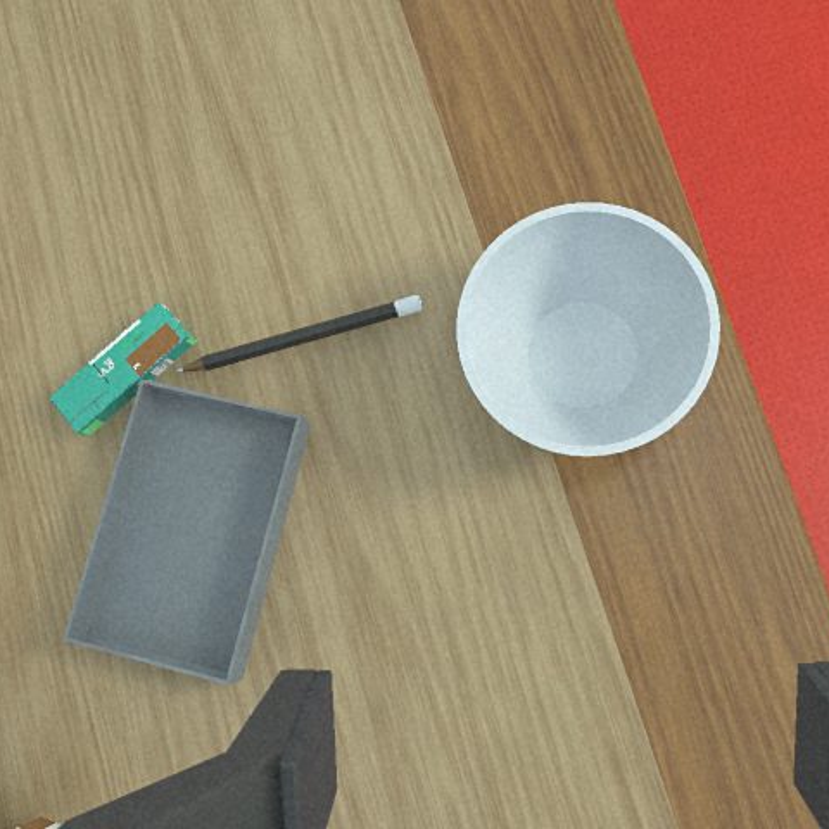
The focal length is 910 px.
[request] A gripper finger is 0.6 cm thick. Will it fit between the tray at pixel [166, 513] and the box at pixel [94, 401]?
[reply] No
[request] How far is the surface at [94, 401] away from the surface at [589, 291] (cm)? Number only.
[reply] 25.9
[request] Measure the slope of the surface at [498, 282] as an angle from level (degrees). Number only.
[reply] 69
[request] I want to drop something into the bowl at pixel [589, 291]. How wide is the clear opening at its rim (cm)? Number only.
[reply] 10.8
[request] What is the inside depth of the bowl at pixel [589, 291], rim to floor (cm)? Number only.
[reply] 5.4
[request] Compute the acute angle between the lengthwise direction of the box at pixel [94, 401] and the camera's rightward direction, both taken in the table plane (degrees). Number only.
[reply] 41
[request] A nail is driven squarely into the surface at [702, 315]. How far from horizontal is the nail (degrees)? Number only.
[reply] 13
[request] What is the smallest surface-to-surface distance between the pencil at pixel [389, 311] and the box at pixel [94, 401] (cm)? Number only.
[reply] 0.6
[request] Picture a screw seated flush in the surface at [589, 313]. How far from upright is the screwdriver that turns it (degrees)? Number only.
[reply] 1
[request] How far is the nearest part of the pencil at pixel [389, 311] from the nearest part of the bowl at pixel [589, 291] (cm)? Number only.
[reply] 4.4
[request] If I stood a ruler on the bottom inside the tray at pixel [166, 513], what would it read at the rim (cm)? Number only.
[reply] 1.8
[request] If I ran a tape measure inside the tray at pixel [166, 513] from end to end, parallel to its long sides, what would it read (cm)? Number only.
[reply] 12.9
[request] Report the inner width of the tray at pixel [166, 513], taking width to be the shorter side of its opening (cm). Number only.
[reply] 8.2
